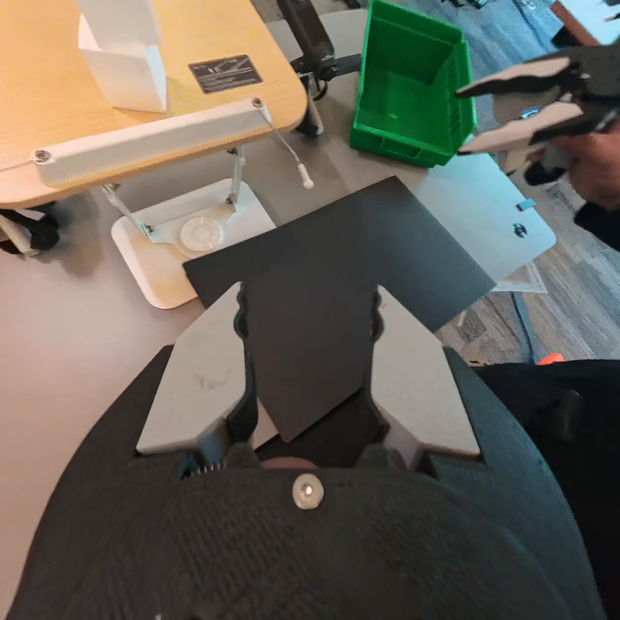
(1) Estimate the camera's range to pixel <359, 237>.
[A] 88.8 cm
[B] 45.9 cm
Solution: B
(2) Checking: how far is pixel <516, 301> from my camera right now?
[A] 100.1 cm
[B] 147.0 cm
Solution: B
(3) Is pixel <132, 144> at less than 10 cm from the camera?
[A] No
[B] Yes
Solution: A
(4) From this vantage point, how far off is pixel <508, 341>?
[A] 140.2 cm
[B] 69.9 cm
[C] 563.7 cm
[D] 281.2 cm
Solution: A
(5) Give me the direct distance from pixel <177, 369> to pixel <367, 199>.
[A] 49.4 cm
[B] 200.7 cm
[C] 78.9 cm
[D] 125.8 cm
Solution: A
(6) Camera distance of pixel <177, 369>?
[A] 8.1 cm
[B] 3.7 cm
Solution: A
